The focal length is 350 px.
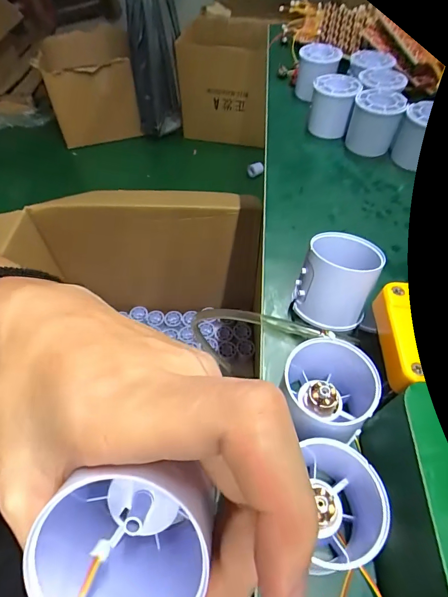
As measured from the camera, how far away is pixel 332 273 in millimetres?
231

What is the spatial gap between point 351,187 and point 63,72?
5.295 feet

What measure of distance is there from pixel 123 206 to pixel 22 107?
170.9 cm

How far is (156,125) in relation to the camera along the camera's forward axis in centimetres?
184.2

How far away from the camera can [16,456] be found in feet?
0.395

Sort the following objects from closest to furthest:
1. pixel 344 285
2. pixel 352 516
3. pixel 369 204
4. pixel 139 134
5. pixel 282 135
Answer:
pixel 352 516, pixel 344 285, pixel 369 204, pixel 282 135, pixel 139 134

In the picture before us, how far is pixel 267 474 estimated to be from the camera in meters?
0.075

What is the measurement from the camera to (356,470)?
0.189 m

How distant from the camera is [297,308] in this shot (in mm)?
262

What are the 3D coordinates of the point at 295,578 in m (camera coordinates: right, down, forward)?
(0.015, 0.060, 0.074)

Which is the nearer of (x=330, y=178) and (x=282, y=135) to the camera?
(x=330, y=178)

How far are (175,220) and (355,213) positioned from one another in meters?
0.562

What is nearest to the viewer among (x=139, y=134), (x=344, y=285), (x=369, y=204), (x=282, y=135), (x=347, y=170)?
(x=344, y=285)

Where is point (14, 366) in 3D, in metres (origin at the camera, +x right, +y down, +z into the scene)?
(-0.079, 0.026, 0.131)

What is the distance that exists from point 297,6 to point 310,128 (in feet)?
0.965

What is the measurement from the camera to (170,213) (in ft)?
2.721

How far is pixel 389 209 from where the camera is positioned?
1.152 feet

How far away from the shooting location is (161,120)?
182.3 centimetres

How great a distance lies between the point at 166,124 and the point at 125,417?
2034 mm

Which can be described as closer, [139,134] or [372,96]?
[372,96]

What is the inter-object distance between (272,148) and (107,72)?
64.22 inches

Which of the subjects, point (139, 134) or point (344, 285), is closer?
point (344, 285)
